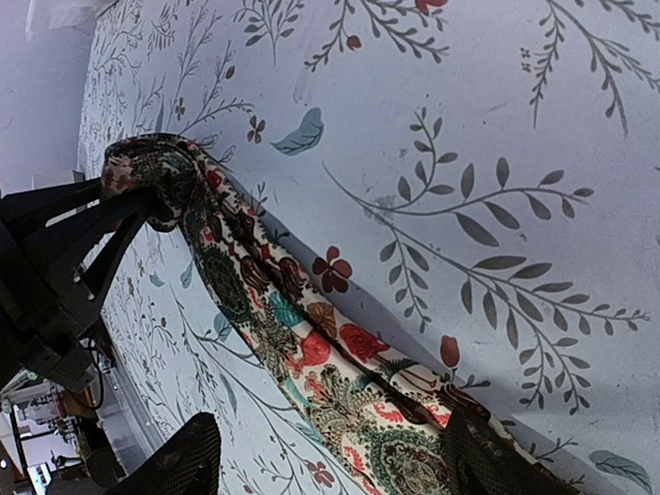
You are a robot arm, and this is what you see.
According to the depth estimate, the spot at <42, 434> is 2.552 m from the camera.
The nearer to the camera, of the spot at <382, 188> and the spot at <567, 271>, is the spot at <567, 271>.
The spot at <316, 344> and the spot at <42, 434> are 4.224 m apart.
